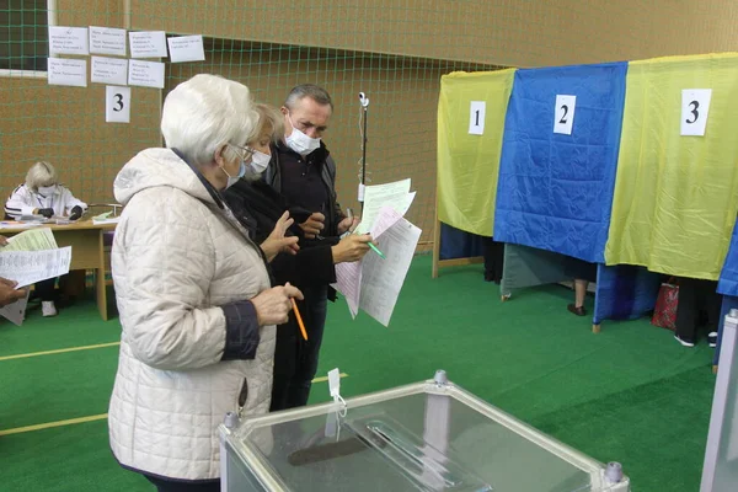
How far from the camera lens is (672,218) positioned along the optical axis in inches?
143

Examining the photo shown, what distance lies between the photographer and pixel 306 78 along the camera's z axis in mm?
5910

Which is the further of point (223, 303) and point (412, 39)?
point (412, 39)

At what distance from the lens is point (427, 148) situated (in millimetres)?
6824

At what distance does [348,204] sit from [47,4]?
10.4 feet

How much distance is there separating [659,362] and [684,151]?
124cm

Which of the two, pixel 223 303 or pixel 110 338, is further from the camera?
pixel 110 338

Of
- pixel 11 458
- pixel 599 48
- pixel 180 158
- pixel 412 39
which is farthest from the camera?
pixel 599 48

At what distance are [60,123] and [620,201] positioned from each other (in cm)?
430

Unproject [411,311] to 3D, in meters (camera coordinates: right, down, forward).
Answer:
(0.31, 0.49, 4.48)

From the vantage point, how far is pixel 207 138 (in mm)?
1114

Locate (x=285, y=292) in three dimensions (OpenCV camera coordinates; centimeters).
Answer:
(-16, 9, 120)

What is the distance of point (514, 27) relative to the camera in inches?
276

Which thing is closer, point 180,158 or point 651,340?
point 180,158

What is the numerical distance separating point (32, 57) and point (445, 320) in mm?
3826

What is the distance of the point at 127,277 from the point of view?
106 centimetres

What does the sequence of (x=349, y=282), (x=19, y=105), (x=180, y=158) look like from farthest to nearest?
(x=19, y=105) > (x=349, y=282) > (x=180, y=158)

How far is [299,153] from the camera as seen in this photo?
193 cm

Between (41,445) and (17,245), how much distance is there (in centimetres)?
118

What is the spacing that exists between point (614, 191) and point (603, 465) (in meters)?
3.18

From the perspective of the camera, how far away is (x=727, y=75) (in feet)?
10.8

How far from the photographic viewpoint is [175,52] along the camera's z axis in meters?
4.56

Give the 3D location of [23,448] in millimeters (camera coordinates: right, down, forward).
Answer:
(-1420, 833, 2502)
